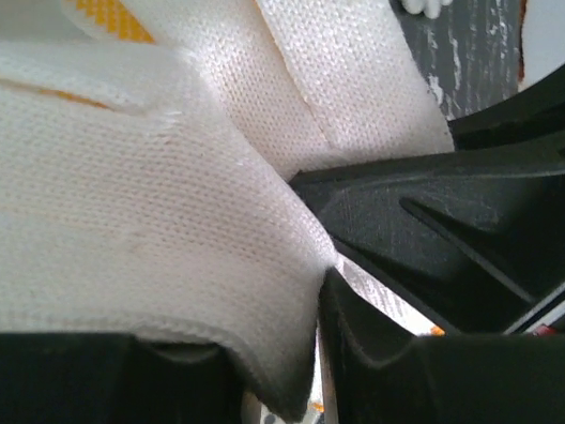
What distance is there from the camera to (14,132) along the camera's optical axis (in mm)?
80

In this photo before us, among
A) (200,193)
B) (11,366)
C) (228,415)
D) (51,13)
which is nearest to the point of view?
(11,366)

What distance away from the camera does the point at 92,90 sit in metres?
0.09

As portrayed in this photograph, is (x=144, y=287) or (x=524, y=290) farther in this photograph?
(x=524, y=290)

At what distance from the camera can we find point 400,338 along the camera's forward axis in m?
0.07

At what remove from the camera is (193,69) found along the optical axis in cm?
10.3

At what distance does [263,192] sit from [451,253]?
67 millimetres

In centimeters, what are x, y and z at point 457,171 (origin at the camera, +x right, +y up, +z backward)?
(4.7, 1.1, -11.2)

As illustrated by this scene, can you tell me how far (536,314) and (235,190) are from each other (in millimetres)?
95

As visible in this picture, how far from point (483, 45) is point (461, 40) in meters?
0.07

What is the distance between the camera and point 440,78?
16.10 inches

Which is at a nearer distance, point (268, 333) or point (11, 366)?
point (11, 366)

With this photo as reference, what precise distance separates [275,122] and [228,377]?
0.222 feet

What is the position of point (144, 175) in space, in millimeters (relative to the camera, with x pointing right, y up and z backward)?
(-28, 7, -85)

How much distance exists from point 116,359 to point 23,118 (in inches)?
2.60

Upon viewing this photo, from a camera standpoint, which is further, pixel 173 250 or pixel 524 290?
pixel 524 290

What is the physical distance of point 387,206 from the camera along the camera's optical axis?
0.397 ft

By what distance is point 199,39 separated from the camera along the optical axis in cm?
10.8

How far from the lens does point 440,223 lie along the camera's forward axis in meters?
0.12

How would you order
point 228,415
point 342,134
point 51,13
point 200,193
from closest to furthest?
point 228,415, point 200,193, point 342,134, point 51,13

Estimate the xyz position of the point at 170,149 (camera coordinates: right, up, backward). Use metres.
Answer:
(-0.023, 0.013, -0.088)

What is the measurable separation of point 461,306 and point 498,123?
0.06 metres

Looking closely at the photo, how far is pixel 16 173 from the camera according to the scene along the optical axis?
0.254ft
